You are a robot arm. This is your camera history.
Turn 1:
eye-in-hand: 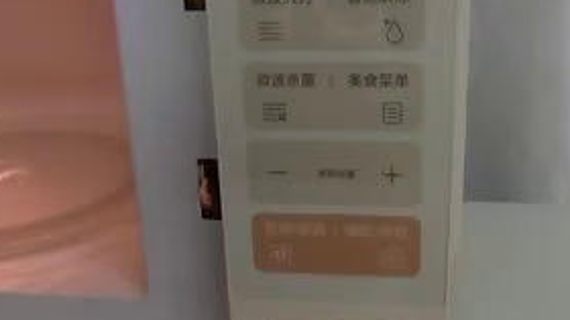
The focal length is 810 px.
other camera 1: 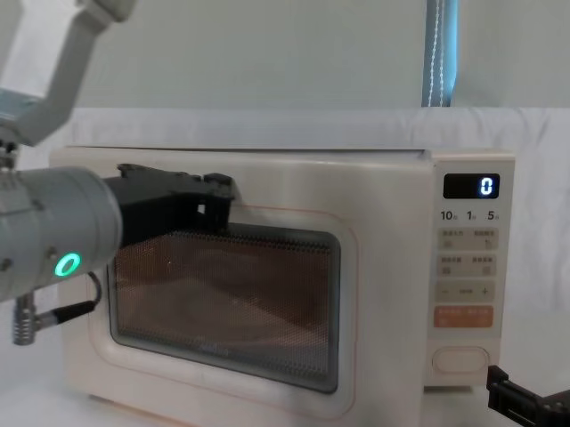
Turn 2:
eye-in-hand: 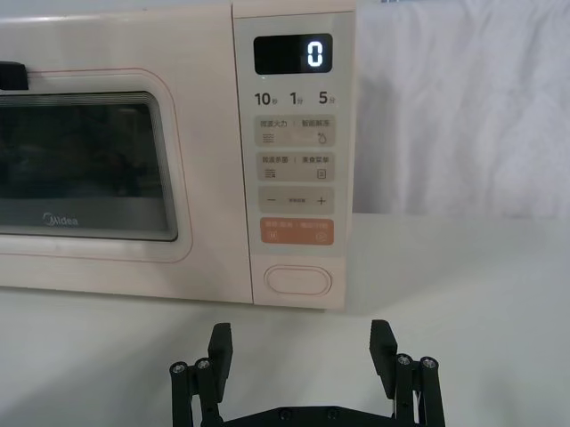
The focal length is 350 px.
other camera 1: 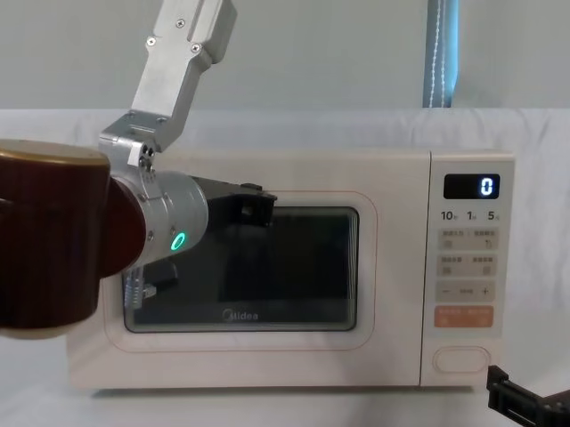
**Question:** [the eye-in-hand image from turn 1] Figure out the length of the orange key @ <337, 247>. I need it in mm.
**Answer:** The span of the orange key @ <337, 247> along its longest direction is 58 millimetres.

